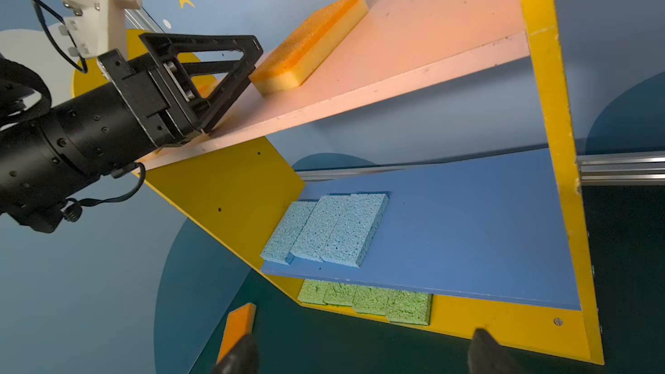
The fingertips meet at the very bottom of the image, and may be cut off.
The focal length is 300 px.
Is the green sponge at pixel 410,304 within a radius of 8 in around the gripper fingertips? -> No.
Give me the fingertip distance to the blue board at pixel 470,234. (in inches) No need to be exact. -> The distance separating the blue board at pixel 470,234 from the fingertips is 13 in.
